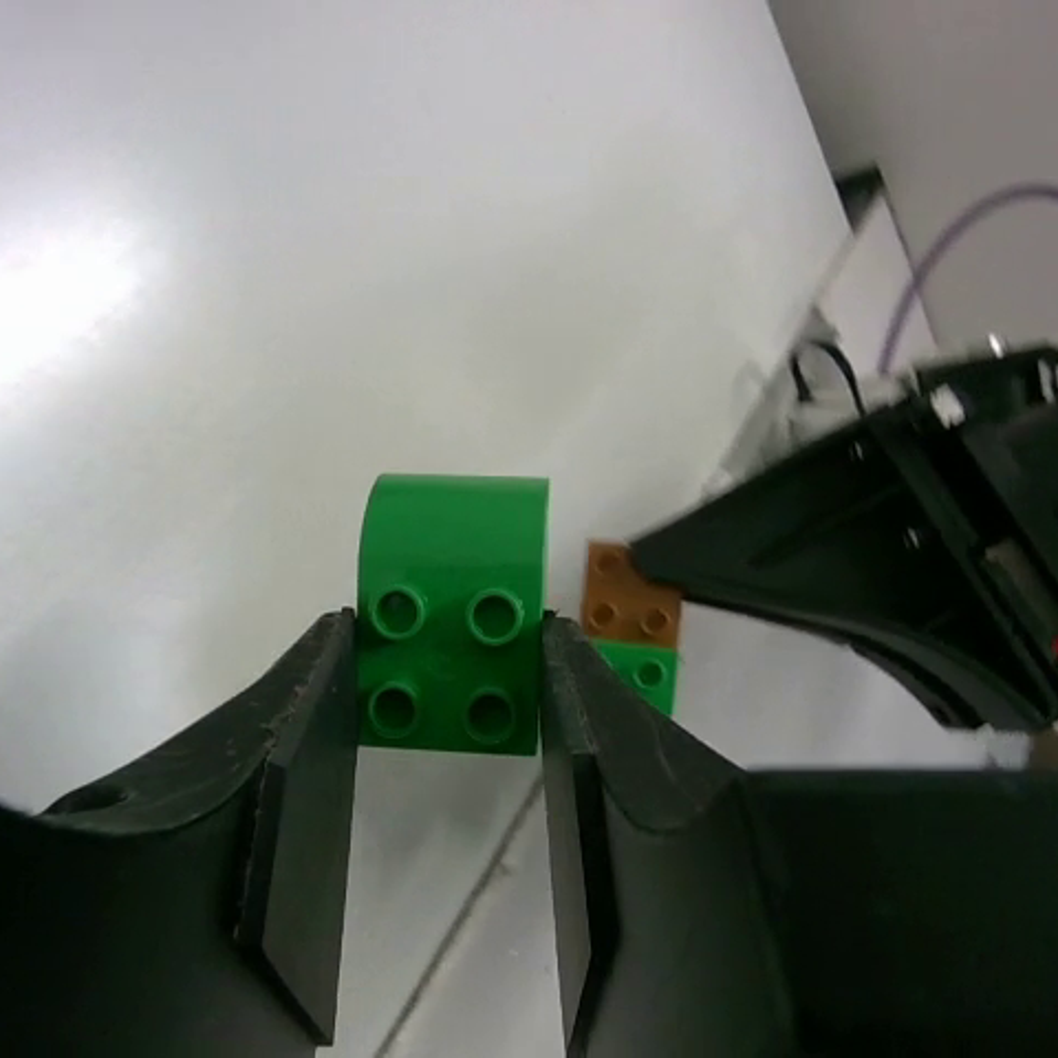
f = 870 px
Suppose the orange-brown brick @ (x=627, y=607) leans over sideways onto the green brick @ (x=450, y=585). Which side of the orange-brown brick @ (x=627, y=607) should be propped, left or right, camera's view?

Left.

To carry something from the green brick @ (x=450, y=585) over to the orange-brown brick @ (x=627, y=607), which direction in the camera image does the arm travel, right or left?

Right.

